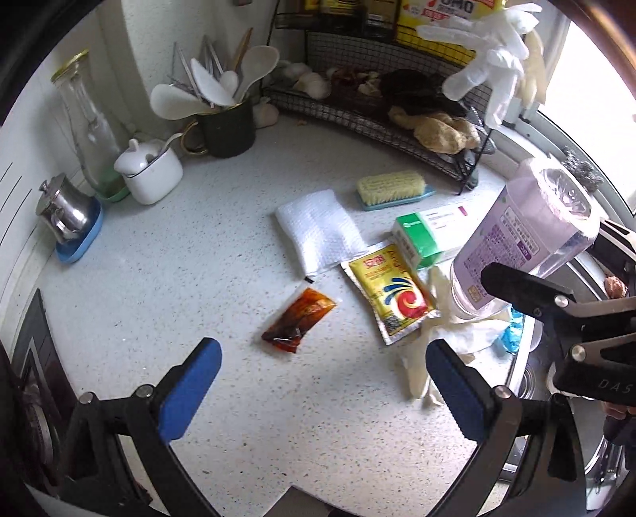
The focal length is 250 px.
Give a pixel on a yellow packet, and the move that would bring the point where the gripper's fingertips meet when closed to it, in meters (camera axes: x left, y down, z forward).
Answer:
[392,292], offset (-0.071, -0.009, 0.106)

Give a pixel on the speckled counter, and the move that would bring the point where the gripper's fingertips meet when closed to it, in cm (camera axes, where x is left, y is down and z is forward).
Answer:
[199, 259], offset (14.0, -4.4, 12.3)

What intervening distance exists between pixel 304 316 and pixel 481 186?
360 millimetres

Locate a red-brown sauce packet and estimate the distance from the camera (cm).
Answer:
[298, 320], 21.6 cm

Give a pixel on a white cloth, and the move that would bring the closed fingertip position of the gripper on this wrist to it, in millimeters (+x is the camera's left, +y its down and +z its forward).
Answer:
(318,231), offset (3, -73, 125)

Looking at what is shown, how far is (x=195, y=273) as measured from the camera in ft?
0.805

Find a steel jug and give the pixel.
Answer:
(64,207)

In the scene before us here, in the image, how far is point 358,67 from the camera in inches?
12.79

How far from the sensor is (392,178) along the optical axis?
28.2 centimetres

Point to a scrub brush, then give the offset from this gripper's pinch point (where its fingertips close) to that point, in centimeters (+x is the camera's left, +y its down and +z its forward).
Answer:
(392, 187), offset (-8.6, -13.1, 14.5)

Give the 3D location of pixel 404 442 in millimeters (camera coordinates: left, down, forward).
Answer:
(-77, 163, 174)

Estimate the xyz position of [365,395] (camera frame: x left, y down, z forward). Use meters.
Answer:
(-0.040, 0.116, 0.196)

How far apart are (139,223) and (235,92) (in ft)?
0.791

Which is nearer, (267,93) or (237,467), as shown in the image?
(237,467)

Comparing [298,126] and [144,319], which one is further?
[298,126]

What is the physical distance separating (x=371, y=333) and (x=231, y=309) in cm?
13.9

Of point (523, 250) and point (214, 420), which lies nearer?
point (523, 250)

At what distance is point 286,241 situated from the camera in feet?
0.875

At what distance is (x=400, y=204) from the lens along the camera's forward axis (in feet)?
0.977

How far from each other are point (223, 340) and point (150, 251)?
16.1 cm

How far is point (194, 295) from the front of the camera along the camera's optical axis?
0.767 feet

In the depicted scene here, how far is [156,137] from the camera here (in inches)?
10.97

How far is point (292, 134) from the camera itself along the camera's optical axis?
364mm
